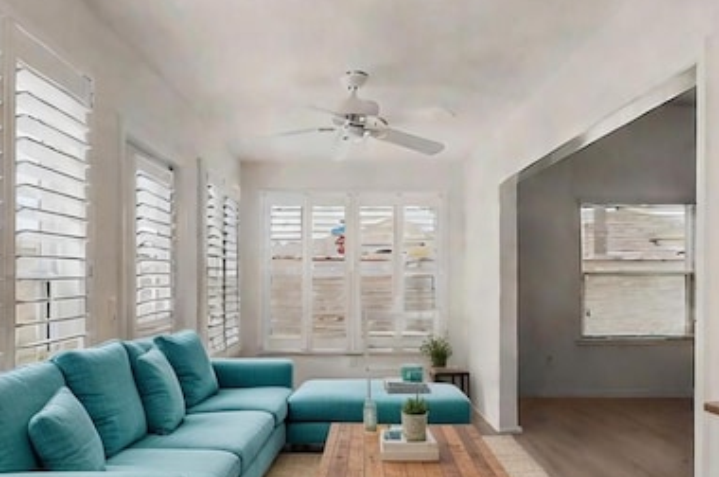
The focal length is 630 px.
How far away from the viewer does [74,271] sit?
3.13 m

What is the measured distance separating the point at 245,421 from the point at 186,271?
169 cm

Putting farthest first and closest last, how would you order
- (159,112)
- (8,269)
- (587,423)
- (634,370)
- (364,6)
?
1. (634,370)
2. (587,423)
3. (159,112)
4. (364,6)
5. (8,269)

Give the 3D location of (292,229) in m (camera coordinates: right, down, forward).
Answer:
(-0.76, -0.09, 7.09)

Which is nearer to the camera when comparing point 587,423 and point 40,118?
point 40,118

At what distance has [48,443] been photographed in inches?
85.7

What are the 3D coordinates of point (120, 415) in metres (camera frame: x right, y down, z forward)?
(-1.11, 0.82, 2.86)

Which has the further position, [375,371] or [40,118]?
[375,371]

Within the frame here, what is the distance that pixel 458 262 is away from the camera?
7095mm

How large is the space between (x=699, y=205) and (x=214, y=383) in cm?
325

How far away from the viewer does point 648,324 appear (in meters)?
6.84

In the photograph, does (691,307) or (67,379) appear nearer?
(67,379)

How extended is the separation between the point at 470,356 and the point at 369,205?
1996mm

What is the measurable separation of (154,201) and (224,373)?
1.41 metres

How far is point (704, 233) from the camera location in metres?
2.27

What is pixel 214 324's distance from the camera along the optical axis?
569 centimetres

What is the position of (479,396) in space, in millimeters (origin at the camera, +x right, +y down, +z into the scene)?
(1167, 1547, 6118)

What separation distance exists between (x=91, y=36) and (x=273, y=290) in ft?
13.4

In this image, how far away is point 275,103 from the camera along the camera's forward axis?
488 centimetres

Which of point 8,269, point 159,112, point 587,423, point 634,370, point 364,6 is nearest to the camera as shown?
point 8,269

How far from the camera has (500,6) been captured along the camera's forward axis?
3193mm

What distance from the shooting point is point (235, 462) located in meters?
2.87

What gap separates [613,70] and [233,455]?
2620 mm
